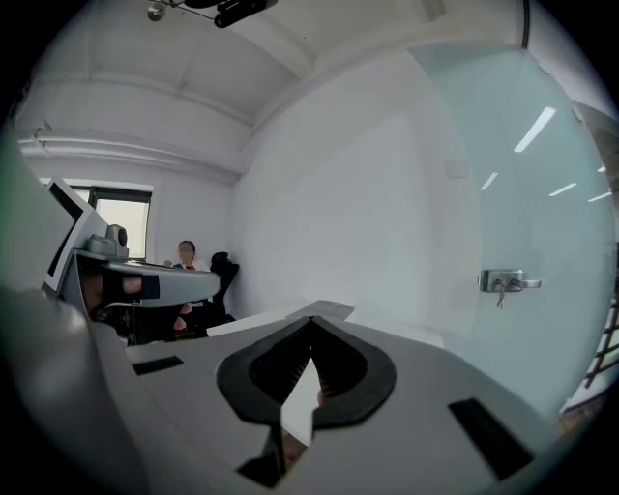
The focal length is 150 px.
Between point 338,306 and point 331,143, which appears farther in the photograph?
point 331,143

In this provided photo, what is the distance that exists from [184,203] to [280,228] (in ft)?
4.60

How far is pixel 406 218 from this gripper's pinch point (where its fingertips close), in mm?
640

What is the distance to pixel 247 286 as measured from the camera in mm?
1479

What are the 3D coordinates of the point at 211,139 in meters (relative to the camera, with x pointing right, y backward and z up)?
(-1.348, -1.474, 1.436)

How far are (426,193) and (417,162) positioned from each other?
0.15m

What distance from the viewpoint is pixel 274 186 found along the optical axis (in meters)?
1.17

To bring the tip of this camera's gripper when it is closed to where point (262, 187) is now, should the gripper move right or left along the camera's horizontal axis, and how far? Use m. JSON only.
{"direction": "left", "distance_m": 0.458}

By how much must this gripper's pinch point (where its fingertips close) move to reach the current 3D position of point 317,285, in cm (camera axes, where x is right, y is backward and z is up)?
(4.4, -76.6, -18.7)

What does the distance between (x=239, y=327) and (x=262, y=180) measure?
124.8 cm

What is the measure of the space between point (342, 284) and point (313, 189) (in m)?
0.61

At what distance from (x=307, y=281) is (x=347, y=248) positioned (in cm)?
35.4

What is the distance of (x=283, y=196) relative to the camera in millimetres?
1082

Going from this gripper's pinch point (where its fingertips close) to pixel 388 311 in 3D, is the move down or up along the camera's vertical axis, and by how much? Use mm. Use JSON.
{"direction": "down", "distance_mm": 252}

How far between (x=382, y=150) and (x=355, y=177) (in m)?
0.20

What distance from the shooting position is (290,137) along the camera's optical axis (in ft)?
3.46

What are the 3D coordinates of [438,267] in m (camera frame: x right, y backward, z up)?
(0.507, -0.474, -0.084)

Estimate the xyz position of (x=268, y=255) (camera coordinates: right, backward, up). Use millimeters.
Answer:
(-366, -1206, -79)

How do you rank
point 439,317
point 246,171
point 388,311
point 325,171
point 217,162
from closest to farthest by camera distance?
point 439,317 → point 388,311 → point 325,171 → point 217,162 → point 246,171

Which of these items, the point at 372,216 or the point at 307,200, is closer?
the point at 372,216

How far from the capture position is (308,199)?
0.93 metres

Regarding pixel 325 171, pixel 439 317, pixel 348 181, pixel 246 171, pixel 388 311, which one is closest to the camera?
pixel 439 317

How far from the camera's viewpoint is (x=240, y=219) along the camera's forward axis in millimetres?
1585

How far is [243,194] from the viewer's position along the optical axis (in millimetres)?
1572

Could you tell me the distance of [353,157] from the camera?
714 mm

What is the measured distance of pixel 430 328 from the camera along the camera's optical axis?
0.47 meters
